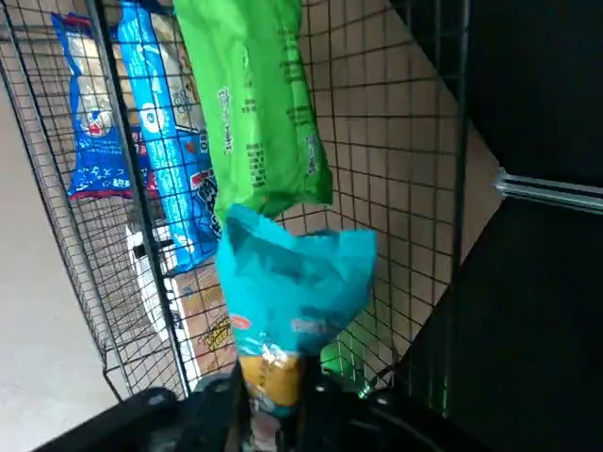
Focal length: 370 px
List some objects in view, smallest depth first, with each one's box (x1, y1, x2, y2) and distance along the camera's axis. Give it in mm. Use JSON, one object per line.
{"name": "green plastic package", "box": [174, 0, 333, 223], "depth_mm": 207}
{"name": "blue cookie package", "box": [118, 1, 220, 274], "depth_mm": 275}
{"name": "brown snack box", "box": [174, 265, 236, 376], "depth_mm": 366}
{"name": "blue cookie package", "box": [52, 13, 157, 200], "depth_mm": 408}
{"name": "black wire basket", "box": [0, 0, 468, 414], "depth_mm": 620}

